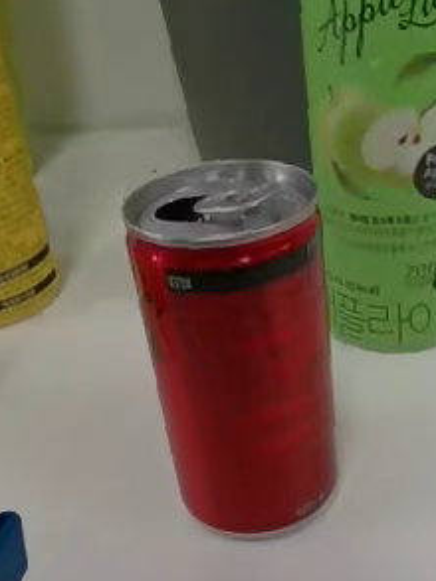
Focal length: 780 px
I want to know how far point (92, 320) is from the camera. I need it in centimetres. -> 37.2cm
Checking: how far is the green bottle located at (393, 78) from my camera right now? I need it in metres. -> 0.256m
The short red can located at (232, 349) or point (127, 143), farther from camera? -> Point (127, 143)
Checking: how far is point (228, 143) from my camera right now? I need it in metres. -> 0.441m
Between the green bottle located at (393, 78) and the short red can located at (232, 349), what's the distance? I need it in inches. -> 4.6in
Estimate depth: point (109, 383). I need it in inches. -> 12.8in
